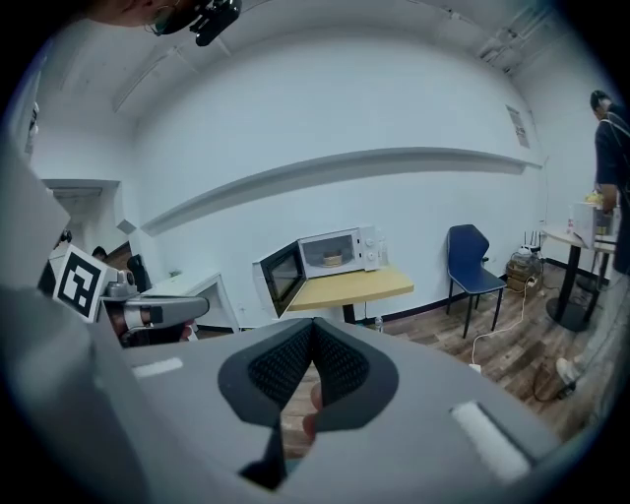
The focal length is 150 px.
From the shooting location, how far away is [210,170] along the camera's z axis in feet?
3.379

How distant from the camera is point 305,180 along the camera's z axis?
1.141 metres

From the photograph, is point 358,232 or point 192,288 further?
point 192,288

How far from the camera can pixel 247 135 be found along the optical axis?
948 mm

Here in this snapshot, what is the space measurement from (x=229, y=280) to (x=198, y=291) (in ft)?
1.182

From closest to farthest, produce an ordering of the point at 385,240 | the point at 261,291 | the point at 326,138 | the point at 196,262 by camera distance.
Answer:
the point at 261,291 < the point at 385,240 < the point at 326,138 < the point at 196,262

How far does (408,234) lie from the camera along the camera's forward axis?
45.04 inches

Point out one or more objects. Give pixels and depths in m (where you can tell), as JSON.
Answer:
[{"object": "white microwave", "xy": [366, 249], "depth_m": 0.774}, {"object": "blue chair", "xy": [470, 260]}, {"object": "container", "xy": [334, 260], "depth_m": 0.892}, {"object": "wooden table", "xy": [355, 286], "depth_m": 0.699}]

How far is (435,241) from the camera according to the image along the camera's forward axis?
1.124m

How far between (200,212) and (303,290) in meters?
1.381

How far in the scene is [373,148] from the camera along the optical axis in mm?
901

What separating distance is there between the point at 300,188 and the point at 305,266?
0.668m

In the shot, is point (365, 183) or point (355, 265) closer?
point (355, 265)

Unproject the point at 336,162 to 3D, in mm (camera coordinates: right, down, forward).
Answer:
(165, -688, 1087)

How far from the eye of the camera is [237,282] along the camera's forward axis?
1.410m

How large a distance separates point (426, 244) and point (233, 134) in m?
1.898

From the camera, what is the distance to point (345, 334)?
8.2cm

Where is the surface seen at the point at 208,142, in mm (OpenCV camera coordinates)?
(-950, -945, 975)
